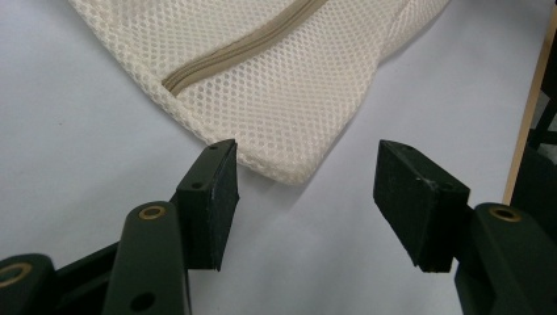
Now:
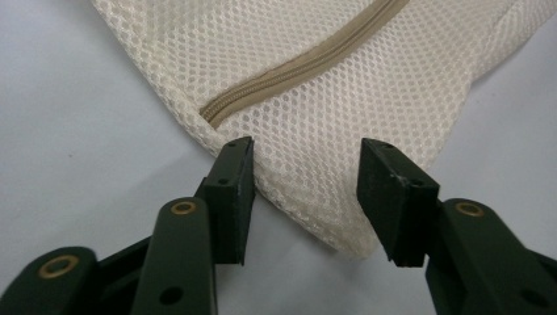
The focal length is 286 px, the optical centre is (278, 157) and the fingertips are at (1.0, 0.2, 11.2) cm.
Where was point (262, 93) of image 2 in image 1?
[213, 68]
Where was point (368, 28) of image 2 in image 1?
[302, 13]
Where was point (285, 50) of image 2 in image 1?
[232, 33]
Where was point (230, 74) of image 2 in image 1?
[186, 52]
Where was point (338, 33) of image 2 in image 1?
[276, 18]
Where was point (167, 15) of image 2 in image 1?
[129, 3]
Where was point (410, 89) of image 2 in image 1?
[336, 63]
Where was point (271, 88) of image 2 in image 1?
[221, 63]
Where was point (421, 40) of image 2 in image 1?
[344, 23]
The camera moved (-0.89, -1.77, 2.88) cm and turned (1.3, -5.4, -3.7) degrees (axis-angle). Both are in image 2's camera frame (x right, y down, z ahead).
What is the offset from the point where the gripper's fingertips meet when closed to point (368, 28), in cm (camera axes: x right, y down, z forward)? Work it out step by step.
Same point in image 1: (302, 13)
Lens distortion: small
Corrected for the turn = (302, 13) rotated by (-1.3, 5.4, 3.7) degrees = (338, 22)
Parallax in x = 338 - 368 = -30 px
Pixels from centre = 338 - 278 = 60 px
Depth = (focal length · move right - pixels from centre · move ahead) / parallax = (286 · (-0.89) - 60 · 2.88) / (-30) = (-254.54 - 172.8) / (-30) = -427.34 / (-30) = 14.2 cm
Right of the camera = (x - centre x) · depth / focal length = (368 - 278) · 14.2 / 286 = 4.5 cm
Down from the camera = (y - centre y) · depth / focal length = (28 - 157) · 14.2 / 286 = -6.4 cm
From the fingertips = (right, down, depth) - fingertips = (4.5, -6.4, 14.2) - (1.0, 0.2, 11.2) = (3.5, -6.6, 3.0) cm
If I closed now, would that point be between the fingertips? no
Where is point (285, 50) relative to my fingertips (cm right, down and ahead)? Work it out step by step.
Same point in image 1: (232, 33)
Lens distortion: small
Corrected for the turn = (232, 33) rotated by (-1.3, 5.4, 3.7) degrees = (267, 40)
Parallax in x = 267 - 285 = -18 px
Pixels from centre = 267 - 278 = -11 px
Depth = (focal length · move right - pixels from centre · move ahead) / parallax = (286 · (-0.89) - (-11) · 2.88) / (-18) = (-254.54 - (-31.68)) / (-18) = -222.86 / (-18) = 12.4 cm
Right of the camera = (x - centre x) · depth / focal length = (285 - 278) · 12.4 / 286 = 0.3 cm
Down from the camera = (y - centre y) · depth / focal length = (50 - 157) · 12.4 / 286 = -4.6 cm
From the fingertips = (right, down, depth) - fingertips = (0.3, -4.6, 12.4) - (1.0, 0.2, 11.2) = (-0.7, -4.8, 1.2) cm
If I closed now, would that point be between the fingertips? no
